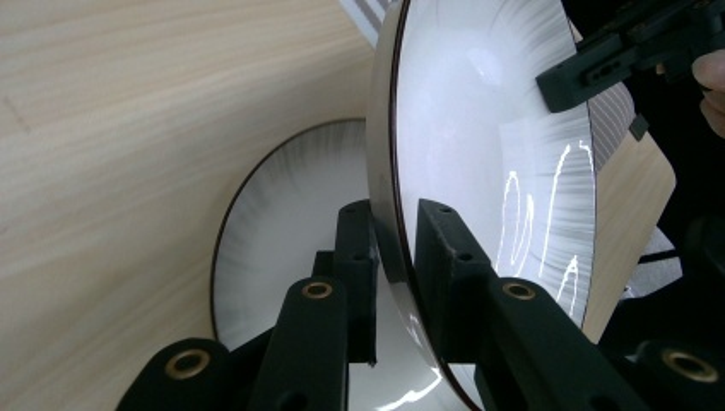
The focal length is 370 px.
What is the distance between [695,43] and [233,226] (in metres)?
0.231

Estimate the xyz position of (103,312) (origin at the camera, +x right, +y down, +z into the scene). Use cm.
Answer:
(-11.3, 4.7, 16.1)

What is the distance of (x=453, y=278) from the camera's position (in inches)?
2.92

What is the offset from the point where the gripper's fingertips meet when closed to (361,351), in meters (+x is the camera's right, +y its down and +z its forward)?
(-0.010, 0.024, -0.034)

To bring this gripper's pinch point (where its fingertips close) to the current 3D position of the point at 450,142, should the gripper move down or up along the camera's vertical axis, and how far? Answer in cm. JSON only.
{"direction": "up", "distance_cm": 3.7}

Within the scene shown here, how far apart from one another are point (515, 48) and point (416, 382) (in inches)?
7.14

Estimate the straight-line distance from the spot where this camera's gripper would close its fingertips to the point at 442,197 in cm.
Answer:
6.2

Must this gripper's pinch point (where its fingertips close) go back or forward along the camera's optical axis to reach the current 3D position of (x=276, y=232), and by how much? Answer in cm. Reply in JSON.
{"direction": "forward", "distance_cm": 7.5}

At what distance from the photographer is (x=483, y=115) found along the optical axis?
0.617 ft

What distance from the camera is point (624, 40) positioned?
0.183 metres

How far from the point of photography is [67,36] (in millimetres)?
189

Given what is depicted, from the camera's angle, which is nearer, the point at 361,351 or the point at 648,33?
the point at 361,351

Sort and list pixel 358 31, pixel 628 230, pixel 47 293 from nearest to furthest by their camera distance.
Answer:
pixel 47 293 → pixel 358 31 → pixel 628 230

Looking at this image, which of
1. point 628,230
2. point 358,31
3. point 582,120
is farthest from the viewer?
point 628,230

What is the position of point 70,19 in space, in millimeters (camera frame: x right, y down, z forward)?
(-152, -97, 192)

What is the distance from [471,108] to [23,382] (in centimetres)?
22.2

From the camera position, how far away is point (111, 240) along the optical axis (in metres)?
0.170

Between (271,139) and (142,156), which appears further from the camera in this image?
(271,139)

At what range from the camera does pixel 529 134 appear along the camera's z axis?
0.670ft

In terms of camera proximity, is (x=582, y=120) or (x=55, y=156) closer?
(x=55, y=156)

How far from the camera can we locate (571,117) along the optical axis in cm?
21.3

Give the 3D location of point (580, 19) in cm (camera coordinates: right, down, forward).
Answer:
(26.9, -23.0, 45.5)

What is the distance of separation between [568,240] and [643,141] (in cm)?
34.0

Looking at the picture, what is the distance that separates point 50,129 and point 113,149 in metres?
0.027

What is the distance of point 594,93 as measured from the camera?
192mm

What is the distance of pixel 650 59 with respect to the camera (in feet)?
0.594

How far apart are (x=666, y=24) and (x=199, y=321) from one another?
0.262m
